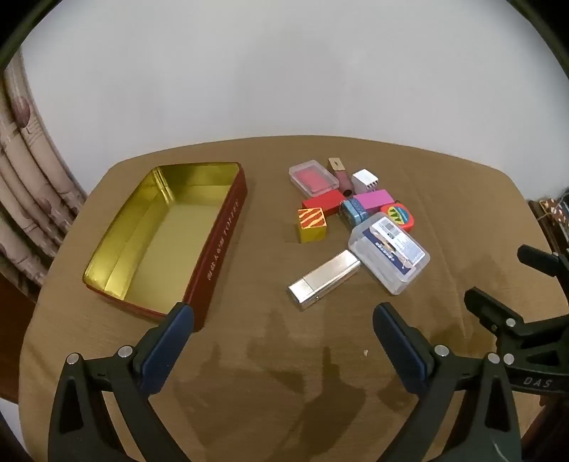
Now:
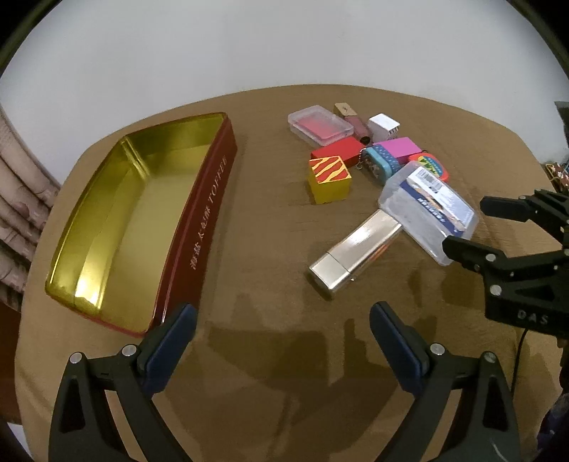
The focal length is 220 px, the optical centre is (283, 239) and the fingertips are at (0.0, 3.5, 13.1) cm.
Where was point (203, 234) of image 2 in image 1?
[217, 256]
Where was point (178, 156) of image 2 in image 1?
[198, 190]
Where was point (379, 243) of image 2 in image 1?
[342, 274]
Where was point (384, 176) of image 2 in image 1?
[354, 224]
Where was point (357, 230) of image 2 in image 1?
[327, 263]
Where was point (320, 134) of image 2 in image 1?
[312, 186]
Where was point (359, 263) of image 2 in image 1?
[323, 286]
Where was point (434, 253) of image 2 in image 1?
[388, 285]
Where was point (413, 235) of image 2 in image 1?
[372, 270]
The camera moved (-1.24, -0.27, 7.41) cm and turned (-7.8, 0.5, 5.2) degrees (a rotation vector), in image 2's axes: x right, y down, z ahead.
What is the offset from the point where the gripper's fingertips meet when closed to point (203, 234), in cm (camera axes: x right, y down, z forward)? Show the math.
In image 1: (217, 256)
Lens distortion: small
Corrected for the turn = (217, 256) rotated by (7.8, -0.5, -5.2) degrees = (216, 232)
Disparity in x = 216 - 203 = 13 px
Pixels from centre = 216 - 283 = -67 px
Depth = (focal length * move right - pixels from centre * move ahead) / disparity = (220 * (-1.24) - (-67) * 7.41) / 13 = (-272.8 - (-496.47)) / 13 = 223.67 / 13 = 17.2 cm
Right of the camera ~ -6.5 cm
Down from the camera ~ -0.5 cm
From the fingertips = (right, down, depth) - fingertips = (-6.5, -0.5, 17.2) - (0.0, 3.5, 13.1) = (-6.5, -4.0, 4.1) cm
Between the fingers? no
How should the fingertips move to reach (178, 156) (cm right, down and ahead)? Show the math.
In image 1: (198, 190)
Lens distortion: too large to triangulate
Depth by eye ~ 24.8 cm
Right of the camera ~ -13.6 cm
Down from the camera ~ -10.8 cm
From the fingertips = (right, down, depth) - fingertips = (-13.6, -10.8, 24.8) - (0.0, 3.5, 13.1) = (-13.6, -14.3, 11.7) cm
Between the fingers? no
